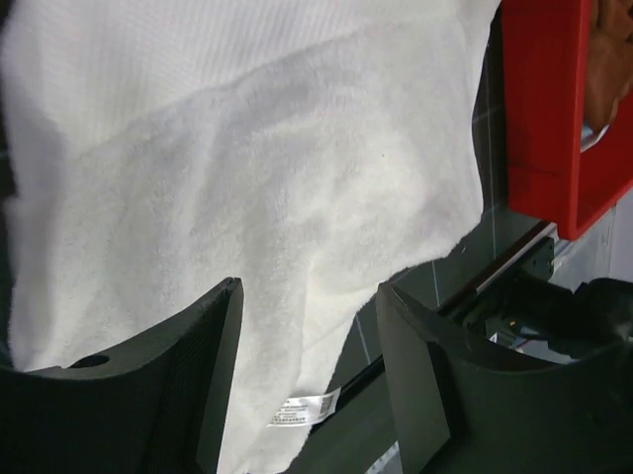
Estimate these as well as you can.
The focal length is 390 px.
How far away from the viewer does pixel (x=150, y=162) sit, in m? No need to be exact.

0.21m

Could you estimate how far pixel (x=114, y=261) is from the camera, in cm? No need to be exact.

21cm

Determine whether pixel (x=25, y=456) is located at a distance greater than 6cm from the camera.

No

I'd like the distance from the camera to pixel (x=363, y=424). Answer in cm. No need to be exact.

40cm

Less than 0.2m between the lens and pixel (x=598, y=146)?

No

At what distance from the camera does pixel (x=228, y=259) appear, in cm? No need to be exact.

22cm

